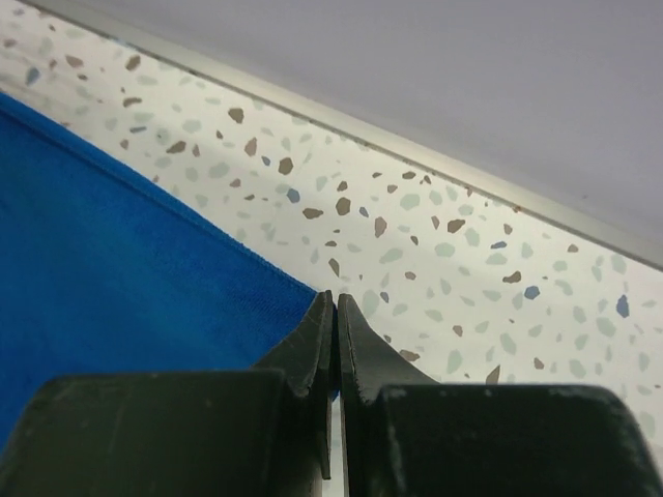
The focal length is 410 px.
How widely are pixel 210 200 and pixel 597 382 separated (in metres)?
0.40

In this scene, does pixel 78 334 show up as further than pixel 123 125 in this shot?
No

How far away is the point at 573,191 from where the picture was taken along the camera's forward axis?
405mm

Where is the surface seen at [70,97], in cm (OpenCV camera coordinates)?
(-27.7, -16.2, 41.5)

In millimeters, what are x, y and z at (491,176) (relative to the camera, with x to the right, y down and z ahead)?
(157, -81, 419)

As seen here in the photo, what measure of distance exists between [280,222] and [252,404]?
0.37 m

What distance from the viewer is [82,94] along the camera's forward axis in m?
0.42

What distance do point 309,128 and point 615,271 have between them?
1.105 ft

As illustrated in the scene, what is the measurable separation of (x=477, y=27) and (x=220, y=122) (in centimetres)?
25.6

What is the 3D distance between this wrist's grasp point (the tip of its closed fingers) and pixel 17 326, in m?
0.21

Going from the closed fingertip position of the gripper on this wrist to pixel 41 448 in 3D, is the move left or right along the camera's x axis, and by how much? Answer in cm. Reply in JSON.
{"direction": "left", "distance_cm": 2.1}

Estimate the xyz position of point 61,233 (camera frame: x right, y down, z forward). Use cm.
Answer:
(-15.9, -1.2, 23.1)

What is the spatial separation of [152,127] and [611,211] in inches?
18.58

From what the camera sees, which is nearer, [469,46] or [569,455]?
[569,455]

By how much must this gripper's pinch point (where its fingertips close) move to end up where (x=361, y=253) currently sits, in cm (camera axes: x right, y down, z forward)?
(2.2, -1.9, 23.9)

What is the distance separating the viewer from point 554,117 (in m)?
0.33

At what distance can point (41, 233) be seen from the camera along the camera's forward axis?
23.2 cm

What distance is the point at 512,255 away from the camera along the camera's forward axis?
39.5 centimetres

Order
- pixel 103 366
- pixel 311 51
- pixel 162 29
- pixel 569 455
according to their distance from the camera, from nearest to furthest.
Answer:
pixel 569 455 < pixel 103 366 < pixel 311 51 < pixel 162 29

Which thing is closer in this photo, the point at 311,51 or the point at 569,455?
the point at 569,455

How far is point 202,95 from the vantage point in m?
0.42

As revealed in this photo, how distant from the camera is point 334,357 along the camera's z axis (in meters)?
0.09

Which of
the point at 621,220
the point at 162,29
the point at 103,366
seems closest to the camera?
the point at 103,366

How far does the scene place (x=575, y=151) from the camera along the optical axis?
0.36 m

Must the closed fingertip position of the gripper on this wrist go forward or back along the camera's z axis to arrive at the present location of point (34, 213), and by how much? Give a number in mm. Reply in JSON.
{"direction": "forward", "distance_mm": 83}

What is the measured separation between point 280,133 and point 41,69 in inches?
10.25

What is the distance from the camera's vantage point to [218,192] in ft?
1.30
